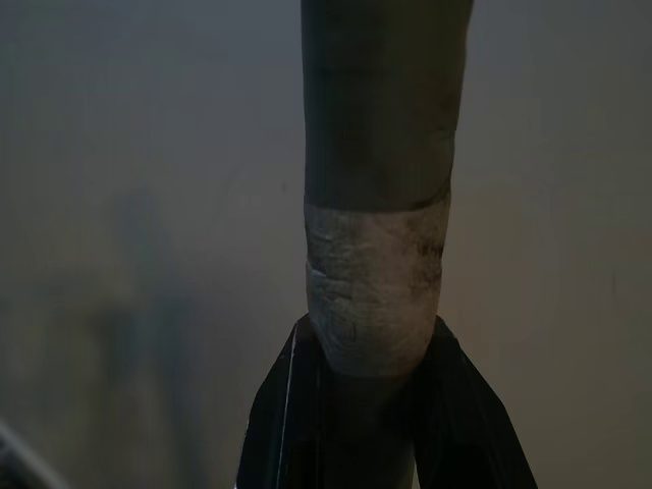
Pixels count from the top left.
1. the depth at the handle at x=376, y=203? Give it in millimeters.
~60 mm
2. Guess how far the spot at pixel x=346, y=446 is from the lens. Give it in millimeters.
~80 mm
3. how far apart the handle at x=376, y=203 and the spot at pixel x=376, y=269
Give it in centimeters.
~1.0 cm
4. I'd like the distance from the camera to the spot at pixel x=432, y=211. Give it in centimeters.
~6.4 cm
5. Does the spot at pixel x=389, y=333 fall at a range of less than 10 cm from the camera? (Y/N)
Y
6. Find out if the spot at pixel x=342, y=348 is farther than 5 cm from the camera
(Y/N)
Y
